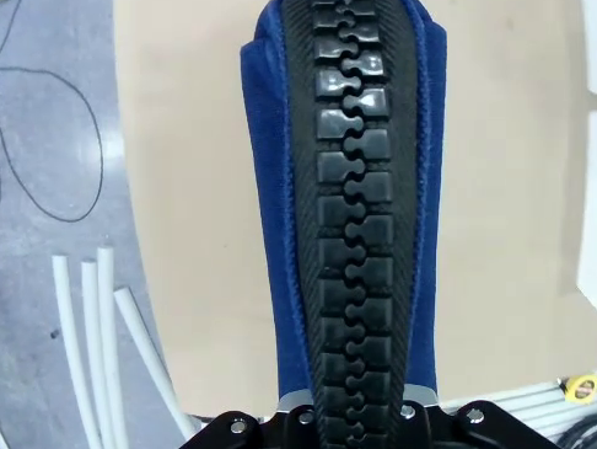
Question: Need depth of point (68,103) from the camera.
A: 5.74 metres B: 2.69 metres C: 12.23 metres D: 1.26 metres
Answer: D

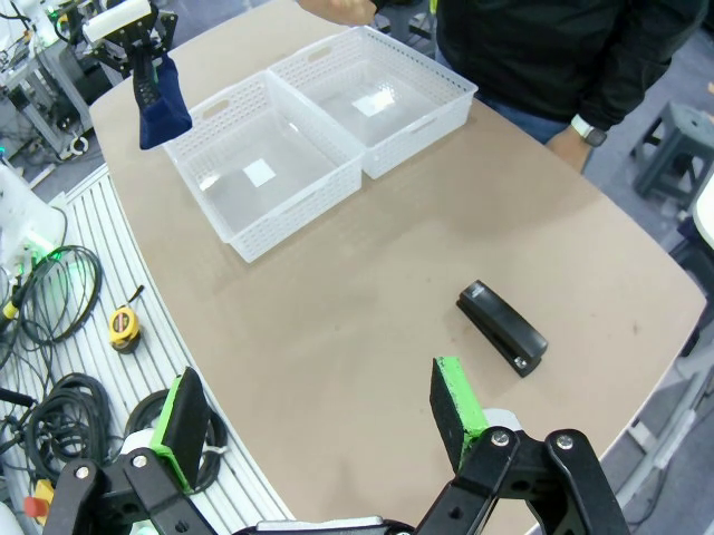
Question: Need depth of point (253,485) from the camera.
A: 1.06 metres B: 0.12 metres C: 0.52 metres D: 0.25 metres
Answer: C

